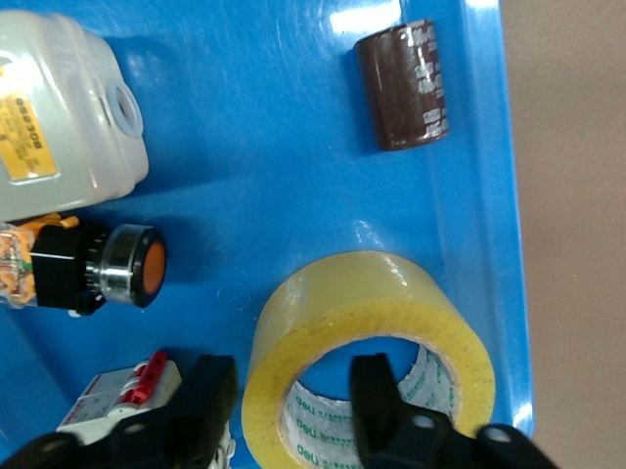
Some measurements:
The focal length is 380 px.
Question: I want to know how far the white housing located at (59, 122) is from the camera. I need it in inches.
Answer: 4.4

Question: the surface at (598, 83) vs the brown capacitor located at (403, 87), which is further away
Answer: surface at (598, 83)

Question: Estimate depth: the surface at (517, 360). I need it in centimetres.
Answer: 18.1

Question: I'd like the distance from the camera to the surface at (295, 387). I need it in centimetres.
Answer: 21.0

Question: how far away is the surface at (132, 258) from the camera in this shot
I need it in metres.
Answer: 0.151

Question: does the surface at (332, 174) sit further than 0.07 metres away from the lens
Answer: yep

